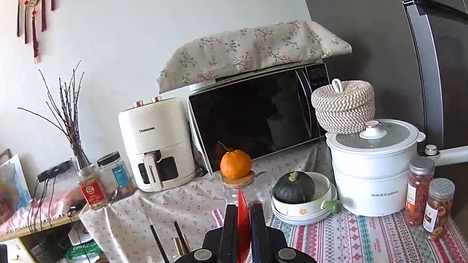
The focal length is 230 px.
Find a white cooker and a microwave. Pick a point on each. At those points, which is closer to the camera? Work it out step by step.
White cooker: at (372, 159), depth ≈ 39.4 cm
Microwave: at (261, 113), depth ≈ 66.3 cm
Depths: 39.4 < 66.3
Closer: white cooker
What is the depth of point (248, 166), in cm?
57.0
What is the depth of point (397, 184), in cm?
39.5
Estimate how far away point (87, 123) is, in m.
0.813
